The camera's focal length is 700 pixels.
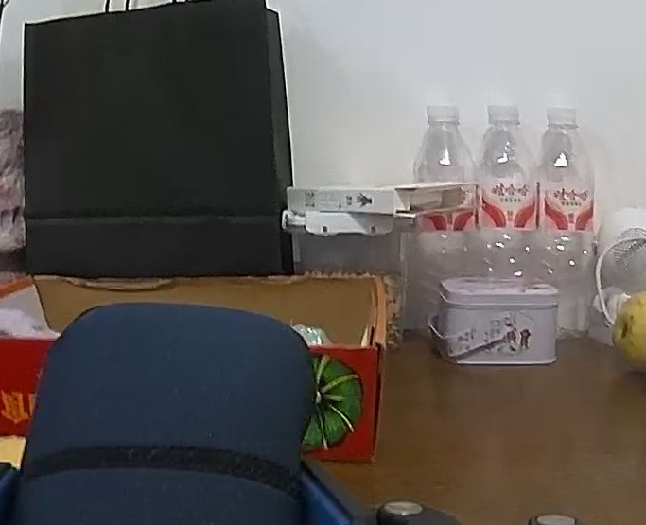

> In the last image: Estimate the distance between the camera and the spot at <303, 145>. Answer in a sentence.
I'd estimate 71.5 centimeters.
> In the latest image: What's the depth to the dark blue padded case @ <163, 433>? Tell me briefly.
Estimated at 12.3 centimeters.
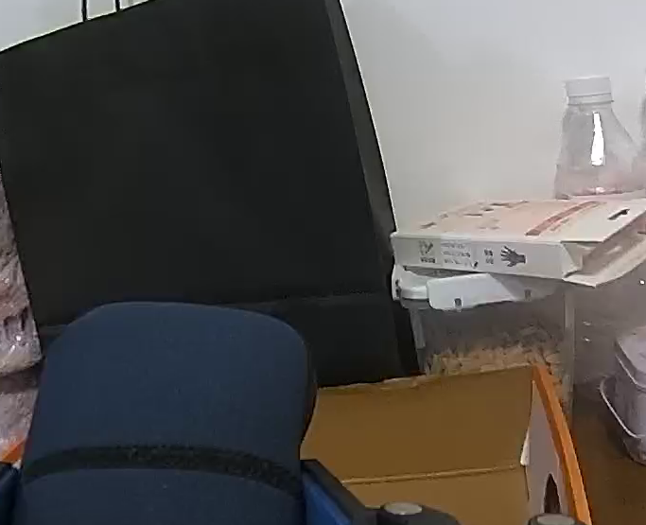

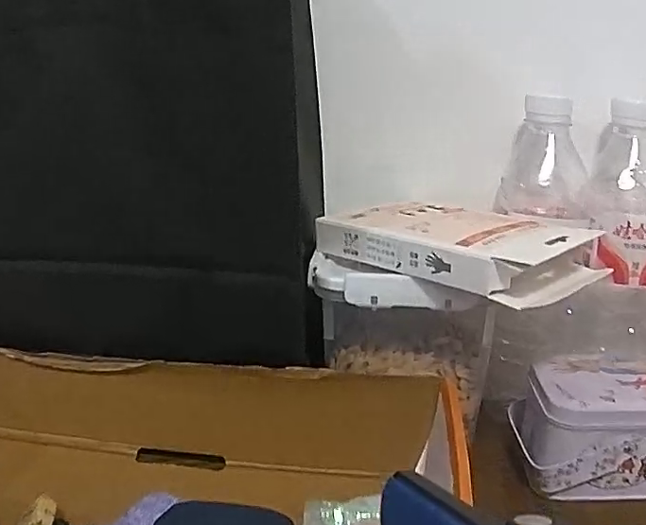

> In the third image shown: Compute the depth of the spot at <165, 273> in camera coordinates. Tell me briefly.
40.5 centimeters from the camera.
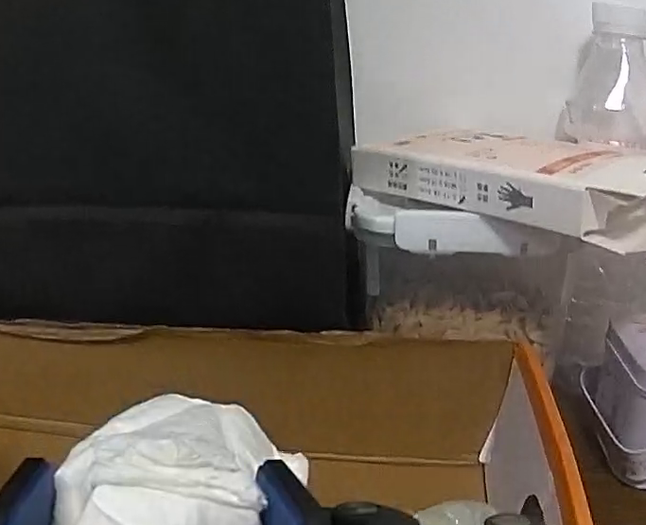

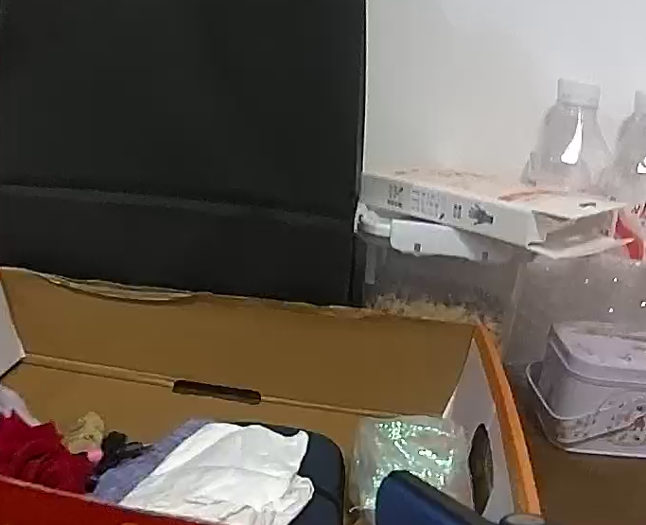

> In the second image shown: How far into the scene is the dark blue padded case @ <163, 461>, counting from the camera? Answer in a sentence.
I'd estimate 11.7 centimeters.
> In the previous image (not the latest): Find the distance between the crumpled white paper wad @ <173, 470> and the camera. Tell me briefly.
Estimated at 12.0 centimeters.
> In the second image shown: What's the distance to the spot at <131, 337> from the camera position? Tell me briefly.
Roughly 14.4 centimeters from the viewpoint.
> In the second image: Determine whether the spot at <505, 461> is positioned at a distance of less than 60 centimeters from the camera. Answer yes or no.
yes
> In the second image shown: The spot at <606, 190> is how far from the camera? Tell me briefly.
Maybe 44.9 centimeters.
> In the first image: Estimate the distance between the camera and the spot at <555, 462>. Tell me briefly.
Looks like 39.2 centimeters.
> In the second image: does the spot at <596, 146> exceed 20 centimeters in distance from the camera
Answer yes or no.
yes
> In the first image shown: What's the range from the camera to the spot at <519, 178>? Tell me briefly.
66.5 centimeters, roughly.
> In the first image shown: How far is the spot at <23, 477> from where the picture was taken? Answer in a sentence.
The camera is 11.7 centimeters from the spot at <23, 477>.
